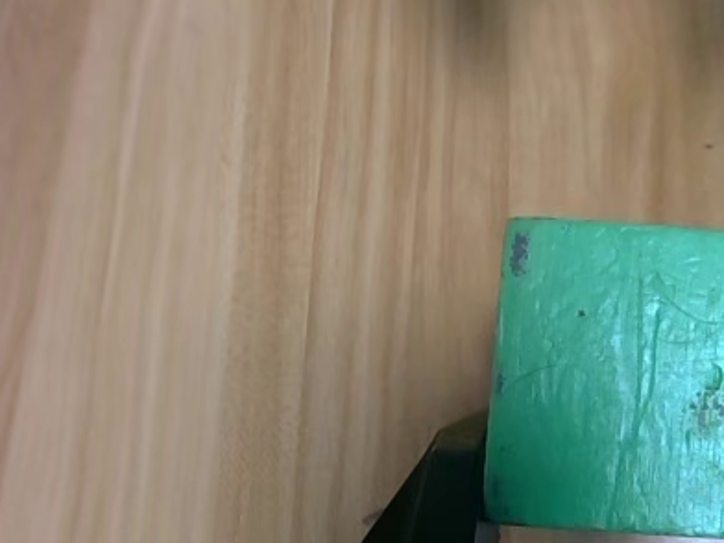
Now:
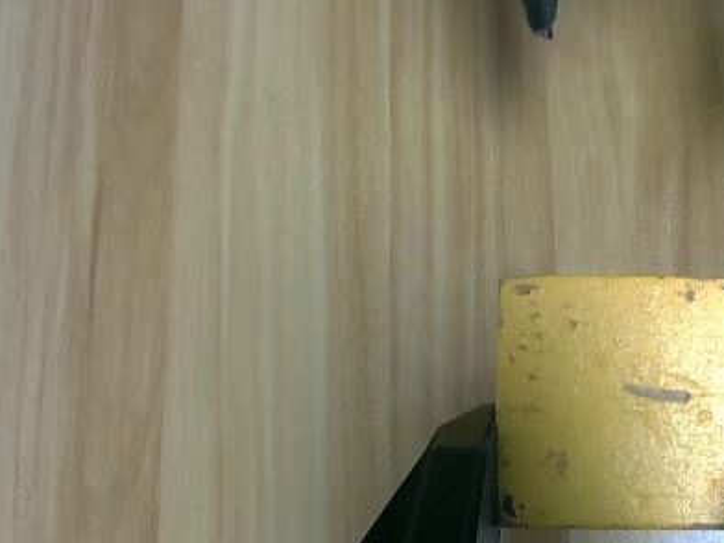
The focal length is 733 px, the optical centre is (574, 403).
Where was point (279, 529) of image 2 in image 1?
[152, 513]
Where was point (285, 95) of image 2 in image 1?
[211, 25]
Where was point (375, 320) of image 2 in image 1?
[293, 272]
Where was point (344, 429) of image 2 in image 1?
[244, 396]
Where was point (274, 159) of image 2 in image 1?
[191, 92]
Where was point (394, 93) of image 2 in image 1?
[336, 29]
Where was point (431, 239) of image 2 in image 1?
[366, 185]
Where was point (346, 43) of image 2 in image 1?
out of view
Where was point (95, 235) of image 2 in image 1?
out of view
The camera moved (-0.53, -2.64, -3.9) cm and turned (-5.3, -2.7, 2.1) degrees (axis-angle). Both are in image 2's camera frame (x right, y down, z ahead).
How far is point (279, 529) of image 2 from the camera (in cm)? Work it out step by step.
Match in image 1: (152, 513)
Lens distortion: small
With the camera's turn undone = (152, 513) rotated by (5.3, 2.7, -2.1) degrees = (204, 457)
Shift in x = 204 - 279 = -75 px
Pixels from centre = 204 - 574 = -370 px
Depth = (focal length * move right - pixels from centre * move ahead) / shift = (733 * (-0.53) - (-370) * (-3.9)) / (-75) = (-388.49 - 1443) / (-75) = -1831.49 / (-75) = 24.4 cm
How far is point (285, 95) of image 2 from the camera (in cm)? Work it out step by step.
Match in image 1: (211, 25)
Lens distortion: small
With the camera's turn undone = (211, 25) rotated by (5.3, 2.7, -2.1) degrees = (220, -42)
Shift in y = -42 - 95 = -137 px
Pixels from centre = -42 - 403 = -445 px
Depth = (focal length * move down - pixels from centre * move ahead) / shift = (733 * (-2.64) - (-445) * (-3.9)) / (-137) = (-1935.12 - 1735.5) / (-137) = -3670.62 / (-137) = 26.8 cm
